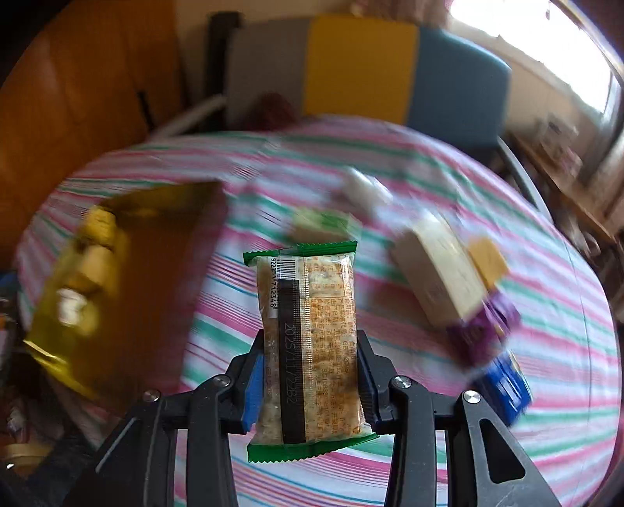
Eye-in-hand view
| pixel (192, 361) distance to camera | 19cm |
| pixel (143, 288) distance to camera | 24cm |
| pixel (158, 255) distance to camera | 27cm |
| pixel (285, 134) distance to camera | 41cm |
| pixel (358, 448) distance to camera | 16cm |
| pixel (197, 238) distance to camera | 21cm |
